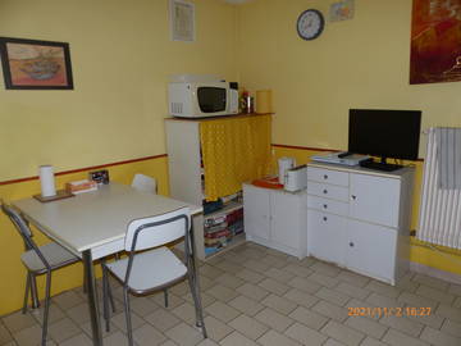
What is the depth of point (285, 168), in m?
2.966
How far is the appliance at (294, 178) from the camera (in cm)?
295.7
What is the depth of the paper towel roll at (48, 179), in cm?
235.3
